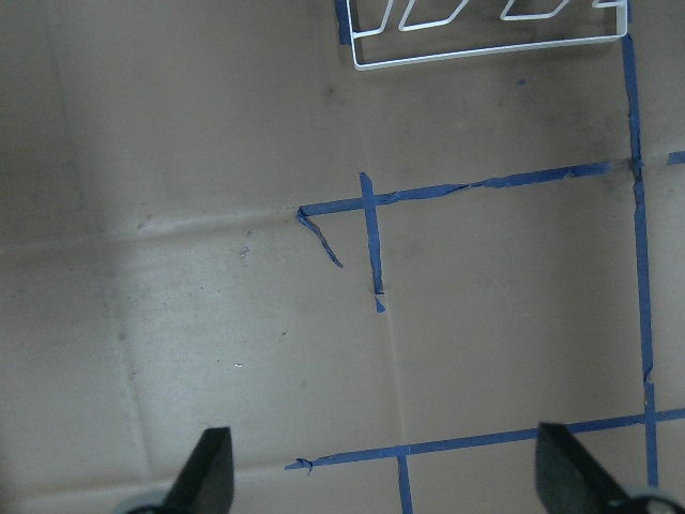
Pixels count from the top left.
Q: The point at <111, 223>: less than 220 millimeters from camera?
A: No.
Q: Estimate the camera's range to the point at <492, 132>. (Unit: mm) Leave out the unit.
A: 435
Q: what depth is the point at <37, 95> at
(Unit: mm) Leave out the unit.
A: 432
Q: From this vantage point, how far off is the point at <595, 44> (mm)? Leave out the unit.
A: 424
Q: What's the distance from my viewpoint to the point at <610, 421> (mm)? Leave out the unit.
A: 473
Q: If I'm looking through this camera, how far away is the point at <334, 438> (mm)? Leave out the unit.
A: 477
